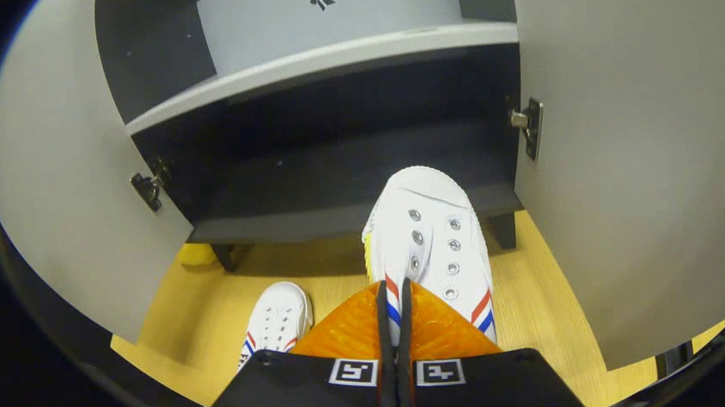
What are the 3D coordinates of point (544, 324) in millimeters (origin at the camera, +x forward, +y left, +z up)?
(255, -212, -180)

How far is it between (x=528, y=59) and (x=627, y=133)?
0.121m

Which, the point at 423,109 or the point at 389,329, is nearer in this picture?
the point at 389,329

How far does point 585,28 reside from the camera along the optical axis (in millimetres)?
84

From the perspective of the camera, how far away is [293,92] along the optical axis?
47.0 cm

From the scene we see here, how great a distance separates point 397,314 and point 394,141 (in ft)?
1.192

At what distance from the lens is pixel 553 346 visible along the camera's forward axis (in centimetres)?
22.7

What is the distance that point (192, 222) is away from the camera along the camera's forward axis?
367 millimetres

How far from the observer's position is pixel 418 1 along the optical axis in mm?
339

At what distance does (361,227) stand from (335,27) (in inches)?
15.11

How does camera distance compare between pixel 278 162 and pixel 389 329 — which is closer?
pixel 389 329

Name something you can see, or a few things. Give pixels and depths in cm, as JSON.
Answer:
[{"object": "dark bottom shelf", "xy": [324, 184], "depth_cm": 38.4}, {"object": "shoe cabinet", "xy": [324, 7], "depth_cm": 35.8}]

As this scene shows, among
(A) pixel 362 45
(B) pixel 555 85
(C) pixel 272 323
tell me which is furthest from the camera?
(C) pixel 272 323

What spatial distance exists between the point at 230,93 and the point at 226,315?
1.201 feet

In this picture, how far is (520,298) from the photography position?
11.65 inches

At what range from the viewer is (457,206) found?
16.9cm

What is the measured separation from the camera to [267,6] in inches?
13.86

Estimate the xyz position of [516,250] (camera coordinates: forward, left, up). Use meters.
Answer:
(0.353, -0.220, -0.085)
